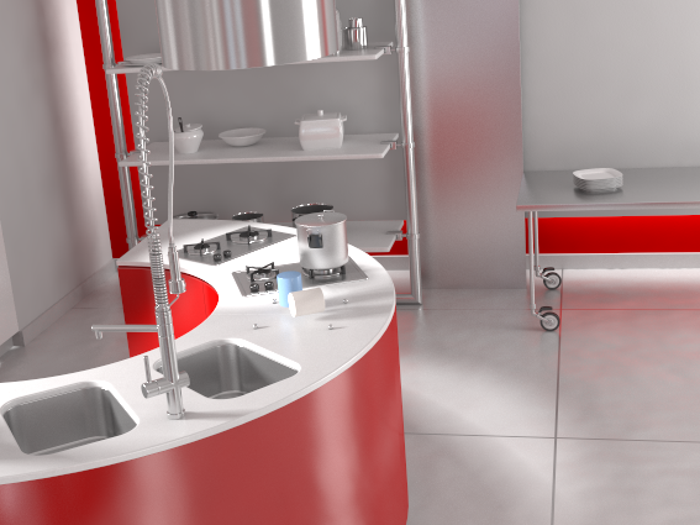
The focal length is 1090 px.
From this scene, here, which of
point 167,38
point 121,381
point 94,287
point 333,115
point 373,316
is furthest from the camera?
point 94,287

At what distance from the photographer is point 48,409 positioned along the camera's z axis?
3.14m

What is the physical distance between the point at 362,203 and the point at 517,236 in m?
0.91

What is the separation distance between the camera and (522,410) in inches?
189

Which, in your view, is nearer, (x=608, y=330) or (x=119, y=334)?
(x=608, y=330)

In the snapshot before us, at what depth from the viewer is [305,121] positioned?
19.2 ft

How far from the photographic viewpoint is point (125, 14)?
20.7 ft

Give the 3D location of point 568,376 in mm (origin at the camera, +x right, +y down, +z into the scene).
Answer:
(1006, 524, 5105)

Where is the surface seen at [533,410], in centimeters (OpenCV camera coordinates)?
(79, 64, 479)

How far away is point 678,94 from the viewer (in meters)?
5.86

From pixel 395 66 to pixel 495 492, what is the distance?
2.78 metres

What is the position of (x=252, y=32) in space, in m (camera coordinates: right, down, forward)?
(-0.33, -0.77, 3.64)

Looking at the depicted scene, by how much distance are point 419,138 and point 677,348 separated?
1808 millimetres

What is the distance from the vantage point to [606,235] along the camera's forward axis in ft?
21.2

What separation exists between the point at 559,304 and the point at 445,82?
1363mm

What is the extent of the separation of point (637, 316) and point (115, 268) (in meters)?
3.35

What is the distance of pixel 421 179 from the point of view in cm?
620

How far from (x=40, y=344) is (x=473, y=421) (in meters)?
2.58

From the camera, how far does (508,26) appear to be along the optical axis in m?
5.85

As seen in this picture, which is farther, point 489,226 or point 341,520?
point 489,226

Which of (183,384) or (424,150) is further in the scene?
(424,150)

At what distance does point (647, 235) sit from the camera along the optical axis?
6.43m

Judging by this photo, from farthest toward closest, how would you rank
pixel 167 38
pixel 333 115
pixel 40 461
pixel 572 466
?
pixel 333 115 > pixel 572 466 > pixel 167 38 > pixel 40 461
